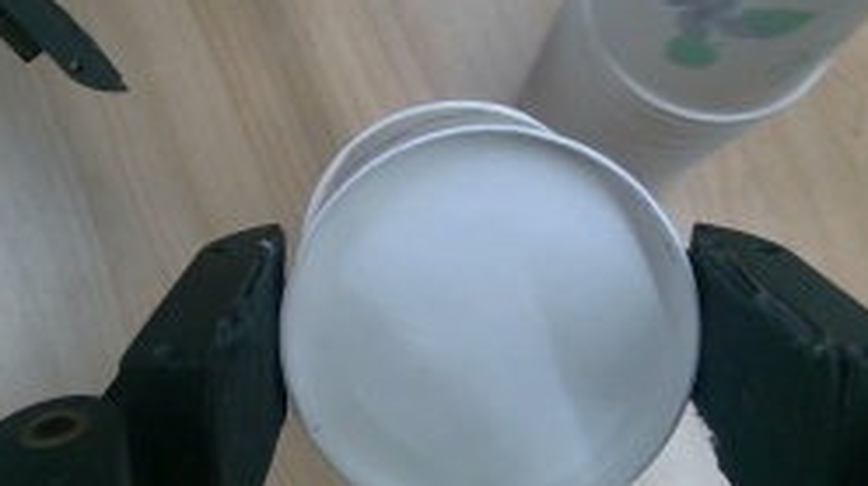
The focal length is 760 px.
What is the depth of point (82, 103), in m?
0.30
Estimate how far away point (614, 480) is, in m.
0.09
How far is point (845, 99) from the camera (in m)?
0.31
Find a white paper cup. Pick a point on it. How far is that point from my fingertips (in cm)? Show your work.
Where the fingertips would meet: pixel (478, 281), depth ≈ 11.2 cm
White paper cup: pixel (488, 309), depth ≈ 9.1 cm
Ahead = object depth − fingertip depth = 9.1 − 11.2 = -2.1 cm
Right of the fingertips ≈ -0.1 cm
Down from the fingertips ≈ 0.2 cm
Distance = √(ahead² + right² + down²) = √((-2.1)² + (-0.1)² + 0.2²) = 2.1 cm
